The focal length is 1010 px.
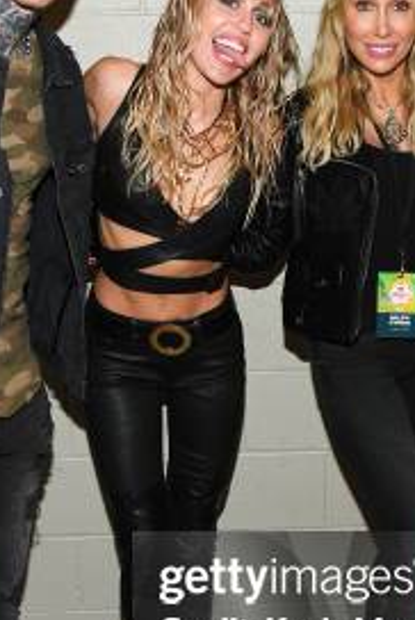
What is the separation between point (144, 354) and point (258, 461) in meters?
0.73

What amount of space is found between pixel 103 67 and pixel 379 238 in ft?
2.69

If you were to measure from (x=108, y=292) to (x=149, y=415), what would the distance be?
12.7 inches

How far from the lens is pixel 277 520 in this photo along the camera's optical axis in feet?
10.0

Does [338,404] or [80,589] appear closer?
[338,404]

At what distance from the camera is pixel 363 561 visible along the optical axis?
9.89 feet

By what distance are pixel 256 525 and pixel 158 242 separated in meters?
1.07

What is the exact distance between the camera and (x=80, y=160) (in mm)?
2245

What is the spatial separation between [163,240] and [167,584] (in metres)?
0.94

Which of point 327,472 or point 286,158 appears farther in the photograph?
point 327,472

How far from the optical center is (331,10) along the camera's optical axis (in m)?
2.43

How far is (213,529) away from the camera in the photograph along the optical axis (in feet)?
8.71

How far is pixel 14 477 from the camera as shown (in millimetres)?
2300

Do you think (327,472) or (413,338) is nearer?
(413,338)

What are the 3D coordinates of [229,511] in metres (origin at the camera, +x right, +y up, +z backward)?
(0.07, -0.62, -3.05)

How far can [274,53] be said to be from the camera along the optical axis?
8.14ft

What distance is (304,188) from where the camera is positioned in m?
2.46

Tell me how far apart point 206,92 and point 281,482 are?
47.7 inches

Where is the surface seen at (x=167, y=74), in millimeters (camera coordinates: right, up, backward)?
(-94, 558, -2431)

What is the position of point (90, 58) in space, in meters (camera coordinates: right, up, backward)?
(-0.32, 0.68, -2.80)

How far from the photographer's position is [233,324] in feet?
8.53
